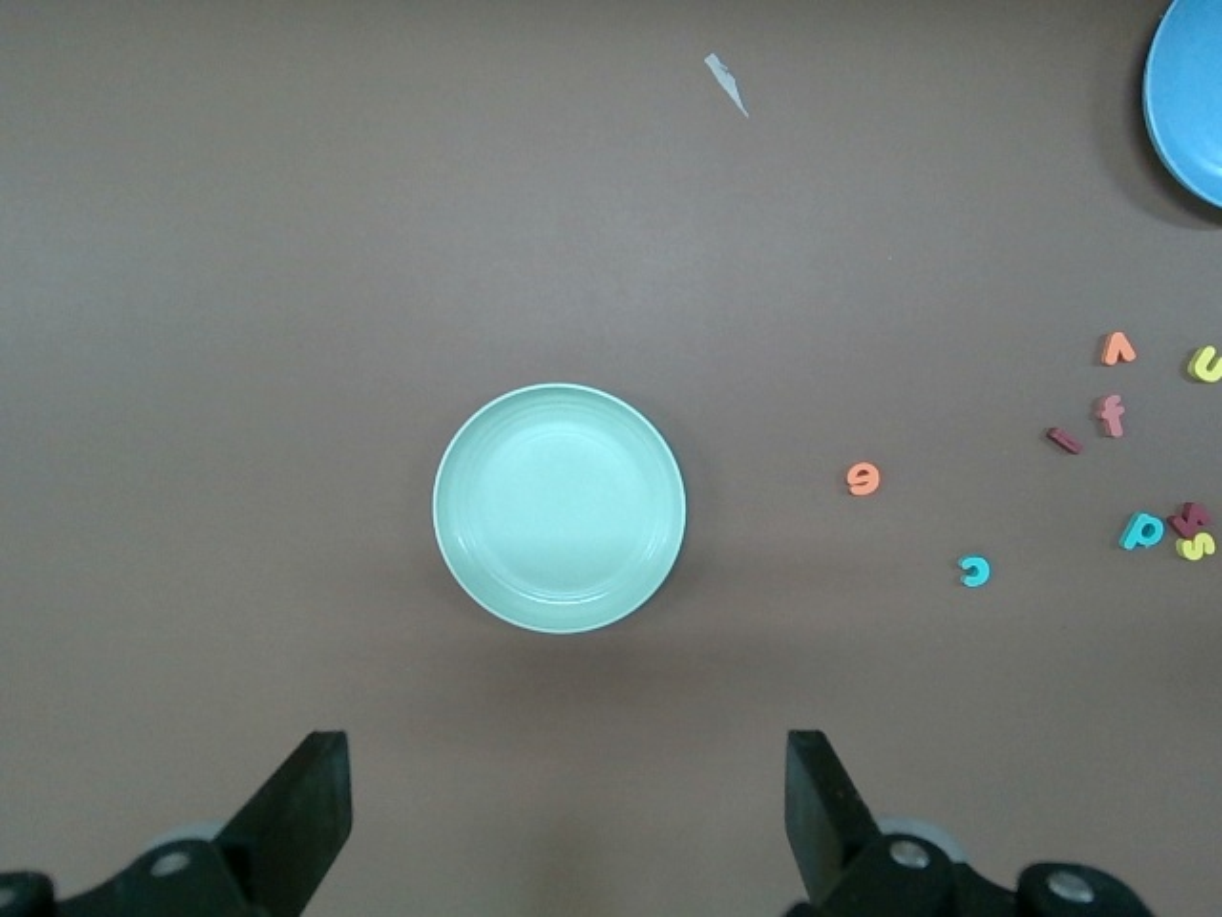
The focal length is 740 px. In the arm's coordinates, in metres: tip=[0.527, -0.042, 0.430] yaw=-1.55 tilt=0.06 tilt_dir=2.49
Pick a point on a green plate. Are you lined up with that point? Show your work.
Green plate: pixel (558, 491)
Where the gripper would land: (626, 470)
Error right in the image ≈ -0.054 m
Error up in the image ≈ -0.017 m
Image right, in the arm's axes = (cos(yaw), sin(yaw)) = (cos(-1.55), sin(-1.55)) = (0.021, -1.000)
Image up, in the arm's axes = (-sin(yaw), cos(yaw)) = (1.000, 0.021)
Move = error right × image right + error up × image up = -0.054 × (0.021, -1.000) + (-0.017) × (1.000, 0.021) = (-0.018, 0.054) m
New position = tip + move = (0.527, -0.042) + (-0.018, 0.054) = (0.509, 0.012) m
Length of the move = √((-0.018)² + 0.054²) = 0.057 m
Lined up (within 0.02 m)? 0.057 ≥ 0.02, so no
